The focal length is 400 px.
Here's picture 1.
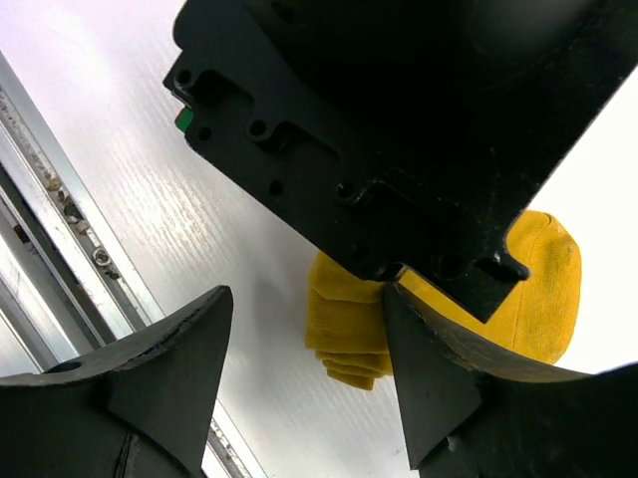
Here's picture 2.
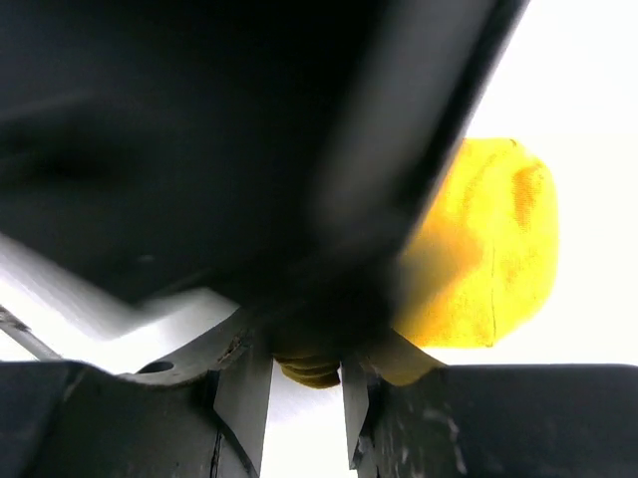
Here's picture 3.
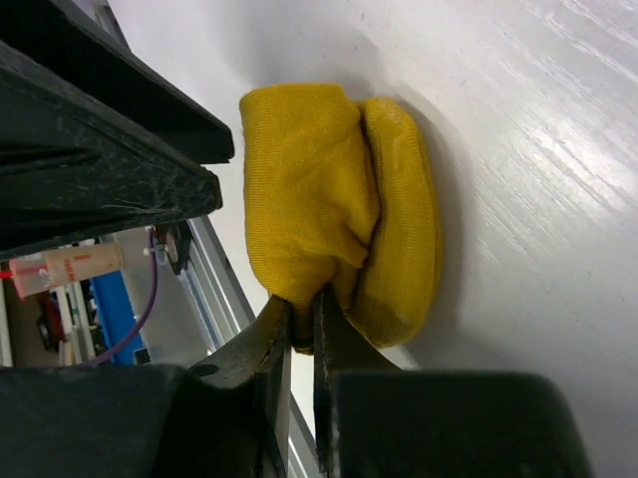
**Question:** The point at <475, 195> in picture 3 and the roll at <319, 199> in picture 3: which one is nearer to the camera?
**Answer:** Going with the point at <475, 195> in picture 3.

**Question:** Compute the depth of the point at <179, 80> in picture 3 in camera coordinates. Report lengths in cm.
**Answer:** Depth: 24.4 centimeters.

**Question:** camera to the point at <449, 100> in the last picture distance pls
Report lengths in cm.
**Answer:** Around 9.6 centimeters.

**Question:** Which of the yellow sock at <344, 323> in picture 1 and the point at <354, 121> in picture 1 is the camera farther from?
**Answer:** The yellow sock at <344, 323> in picture 1 is the farther one.

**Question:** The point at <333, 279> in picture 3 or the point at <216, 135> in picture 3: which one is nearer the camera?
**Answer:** I'd say the point at <333, 279> in picture 3.

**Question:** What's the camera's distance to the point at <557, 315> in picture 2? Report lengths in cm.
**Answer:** Maybe 15.7 centimeters.

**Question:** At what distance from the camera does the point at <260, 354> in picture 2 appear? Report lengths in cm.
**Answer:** About 10.3 centimeters from the camera.

